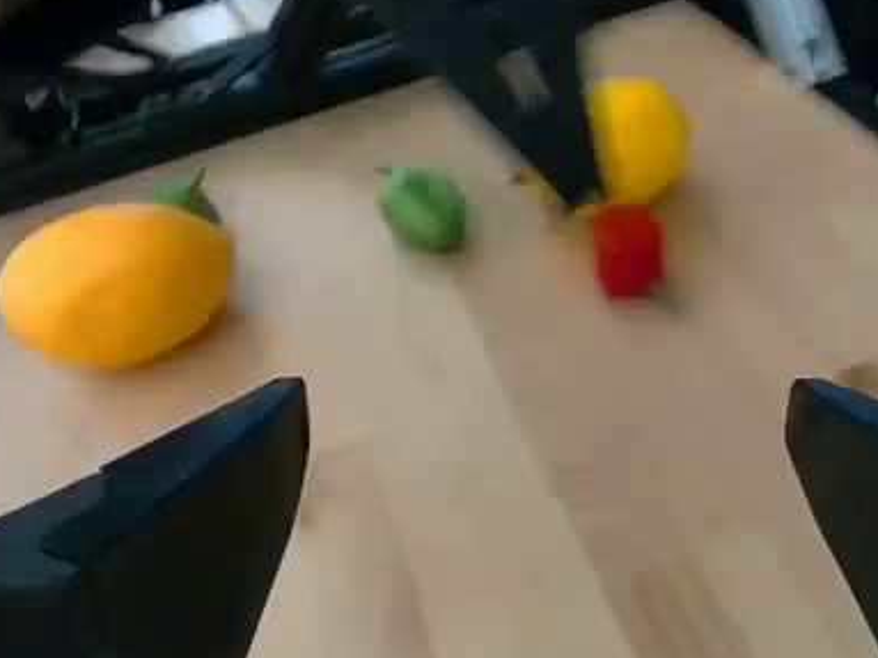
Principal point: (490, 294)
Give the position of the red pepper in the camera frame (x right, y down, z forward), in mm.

(47, -24, 262)

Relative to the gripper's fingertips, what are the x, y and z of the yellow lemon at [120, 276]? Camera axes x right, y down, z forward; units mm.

(-134, -25, 139)

